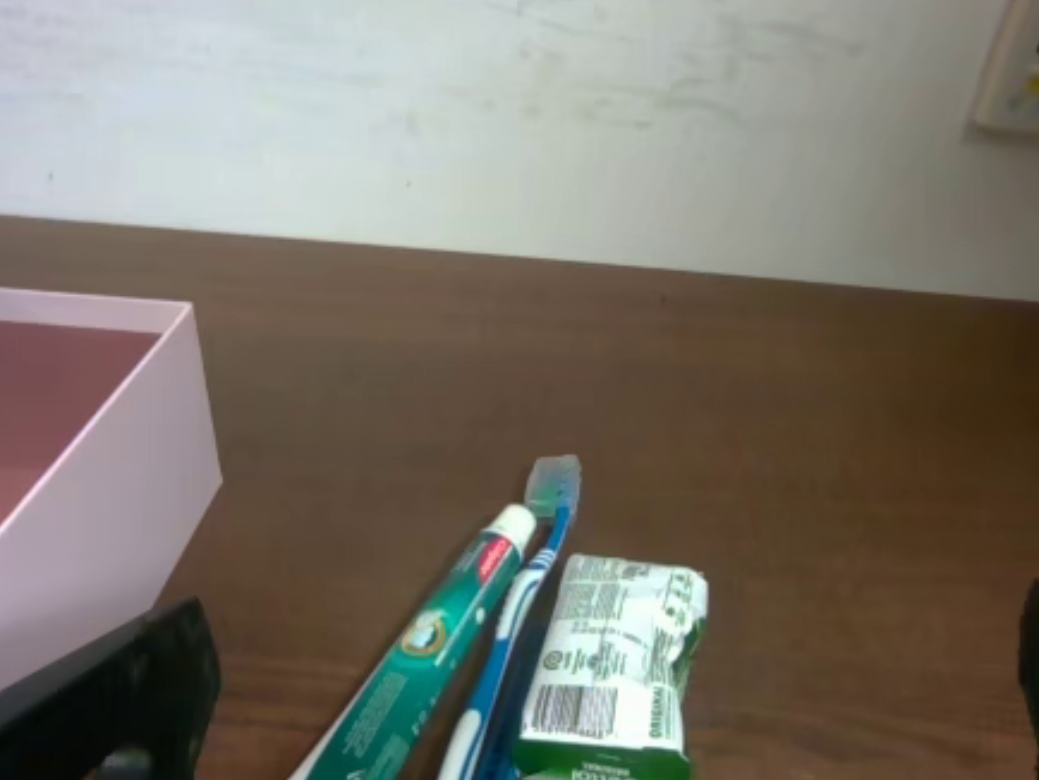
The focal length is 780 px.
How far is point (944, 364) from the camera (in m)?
0.546
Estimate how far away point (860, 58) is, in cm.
56.1
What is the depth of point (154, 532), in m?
0.292
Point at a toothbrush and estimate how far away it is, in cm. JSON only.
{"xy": [554, 484], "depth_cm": 36.1}
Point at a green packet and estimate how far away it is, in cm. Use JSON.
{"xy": [602, 723], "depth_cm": 23.6}
